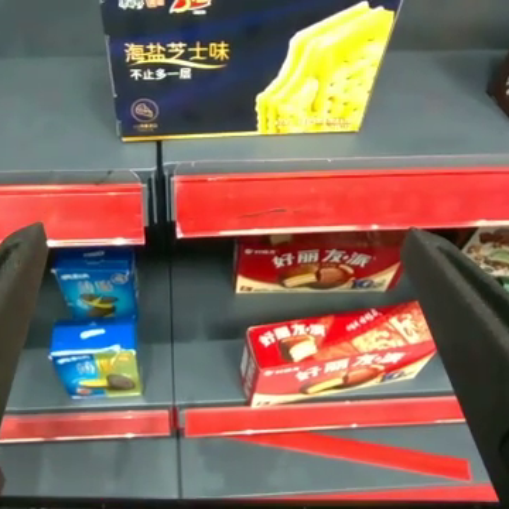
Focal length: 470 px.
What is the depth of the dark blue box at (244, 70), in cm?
28.8
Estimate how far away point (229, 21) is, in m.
0.262
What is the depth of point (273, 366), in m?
0.555
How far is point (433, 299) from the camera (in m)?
0.108
